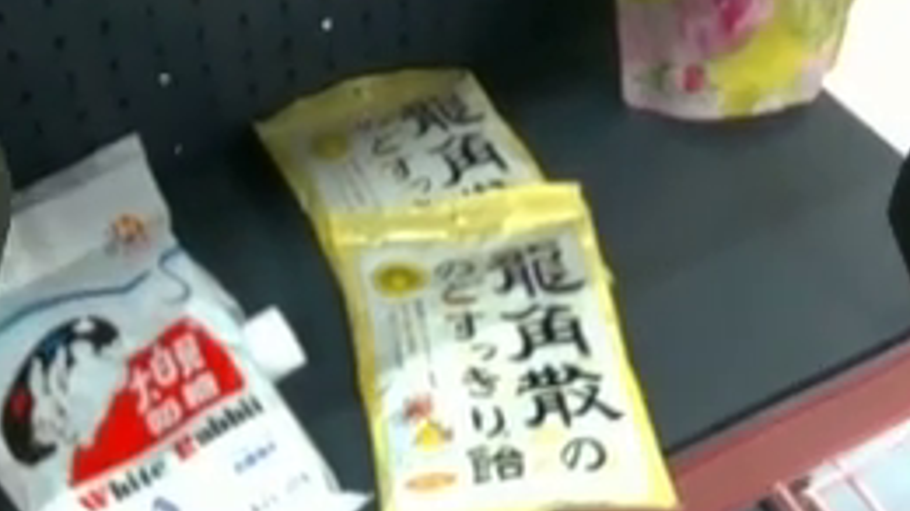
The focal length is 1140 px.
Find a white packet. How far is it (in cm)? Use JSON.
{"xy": [131, 425], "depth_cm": 49.2}
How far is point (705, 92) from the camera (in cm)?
65.6
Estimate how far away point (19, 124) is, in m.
0.59
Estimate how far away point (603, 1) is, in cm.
72.0
